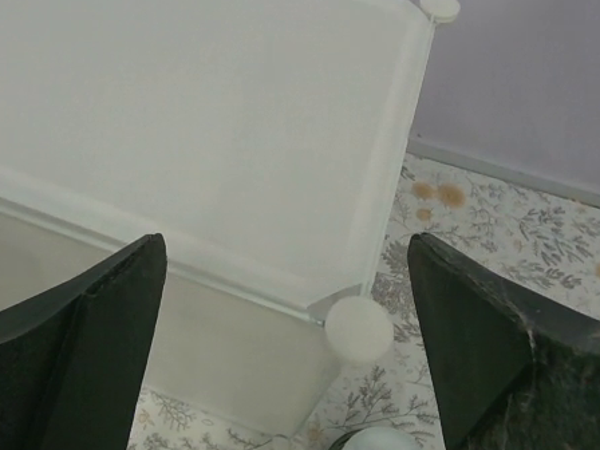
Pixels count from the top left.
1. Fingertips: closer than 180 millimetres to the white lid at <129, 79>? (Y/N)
N
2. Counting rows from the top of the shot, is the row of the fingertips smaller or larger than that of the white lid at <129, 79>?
larger
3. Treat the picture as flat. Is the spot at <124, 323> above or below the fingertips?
below
